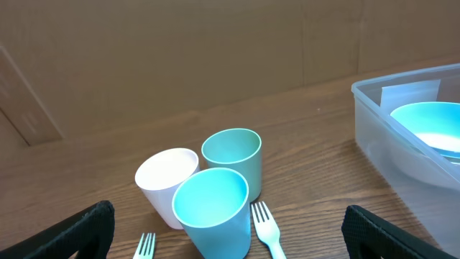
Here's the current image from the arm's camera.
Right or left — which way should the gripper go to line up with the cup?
left

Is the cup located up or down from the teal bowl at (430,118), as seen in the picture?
down

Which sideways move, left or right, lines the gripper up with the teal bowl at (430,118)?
right

